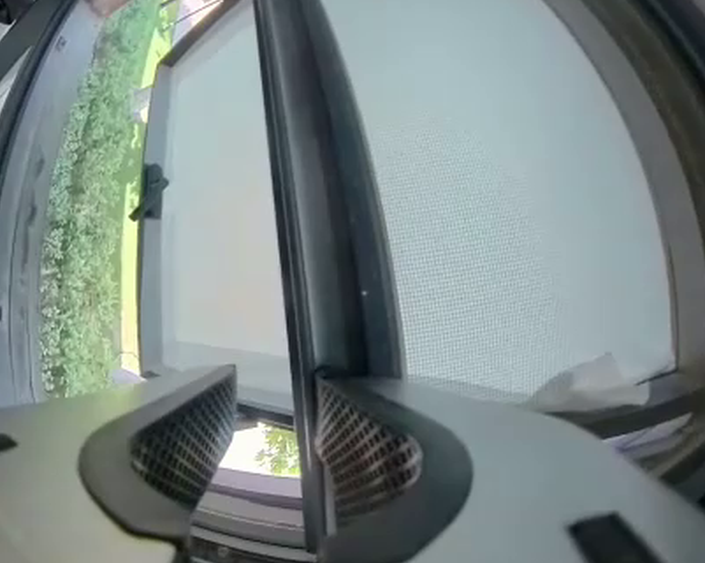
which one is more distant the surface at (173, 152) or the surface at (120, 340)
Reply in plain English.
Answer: I'd go with the surface at (120, 340).
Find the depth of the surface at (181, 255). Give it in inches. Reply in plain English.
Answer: Close to 16.5 in.
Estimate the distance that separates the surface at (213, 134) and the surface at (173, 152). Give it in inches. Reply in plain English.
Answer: My estimate is 5.4 in.
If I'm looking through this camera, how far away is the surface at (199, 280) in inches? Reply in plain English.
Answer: Looks like 15.7 in.
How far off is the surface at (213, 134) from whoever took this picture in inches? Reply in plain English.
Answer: About 15.5 in from the camera.
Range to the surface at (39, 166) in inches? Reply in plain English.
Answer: 8.1 in.
